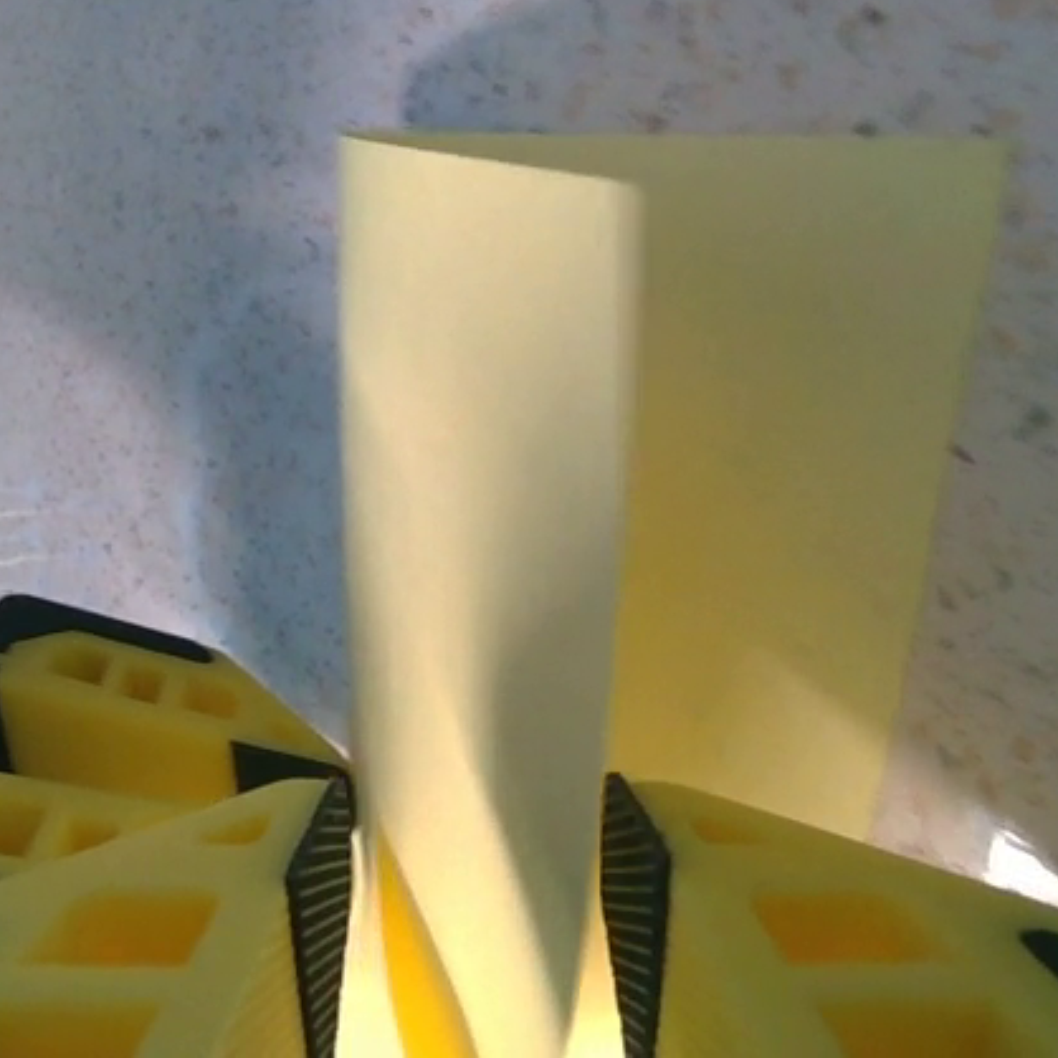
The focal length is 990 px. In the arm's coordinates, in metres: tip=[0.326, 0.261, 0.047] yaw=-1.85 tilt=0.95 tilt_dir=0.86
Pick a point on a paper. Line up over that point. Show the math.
Paper: at (651, 375)
Where the gripper would land: (692, 745)
Error right in the image ≈ -0.004 m
Error up in the image ≈ 0.042 m
Image right, in the arm's axes = (cos(yaw), sin(yaw)) = (cos(-1.85), sin(-1.85)) = (-0.276, -0.961)
Image up, in the arm's axes = (-sin(yaw), cos(yaw)) = (0.961, -0.276)
Move = error right × image right + error up × image up = -0.004 × (-0.276, -0.961) + 0.042 × (0.961, -0.276) = (0.041, -0.008) m
New position = tip + move = (0.326, 0.261) + (0.041, -0.008) = (0.367, 0.253) m
Length of the move = √(0.041² + (-0.008)²) = 0.042 m
Already lined up (within 0.02 m)? 0.042 ≥ 0.02, so no
